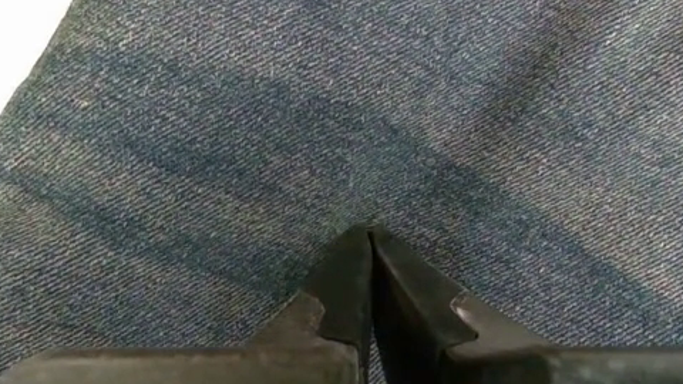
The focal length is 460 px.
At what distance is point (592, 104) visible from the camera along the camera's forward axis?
0.102m

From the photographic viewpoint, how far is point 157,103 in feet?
0.336

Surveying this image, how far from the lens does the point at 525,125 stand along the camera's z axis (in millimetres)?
102

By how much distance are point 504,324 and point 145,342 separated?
8.0 cm

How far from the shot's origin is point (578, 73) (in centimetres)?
10.1

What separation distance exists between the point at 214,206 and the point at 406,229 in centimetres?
4.4

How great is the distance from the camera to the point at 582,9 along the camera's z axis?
10.8cm

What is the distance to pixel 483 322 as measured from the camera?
0.215ft

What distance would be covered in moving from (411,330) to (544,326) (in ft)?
0.152

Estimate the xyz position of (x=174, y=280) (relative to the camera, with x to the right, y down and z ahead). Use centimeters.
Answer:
(-3.9, 2.1, 10.6)

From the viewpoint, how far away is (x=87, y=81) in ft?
0.331

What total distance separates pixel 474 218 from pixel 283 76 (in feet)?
0.175

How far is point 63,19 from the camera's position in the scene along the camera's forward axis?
0.324 feet

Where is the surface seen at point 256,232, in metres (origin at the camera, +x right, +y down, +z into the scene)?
(-0.020, 0.009, 0.108)

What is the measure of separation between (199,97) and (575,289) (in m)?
0.094

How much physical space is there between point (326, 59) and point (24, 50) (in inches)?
2.66

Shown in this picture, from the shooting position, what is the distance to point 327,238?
110mm

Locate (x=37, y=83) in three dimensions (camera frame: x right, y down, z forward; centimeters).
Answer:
(-6.9, -2.5, 10.0)
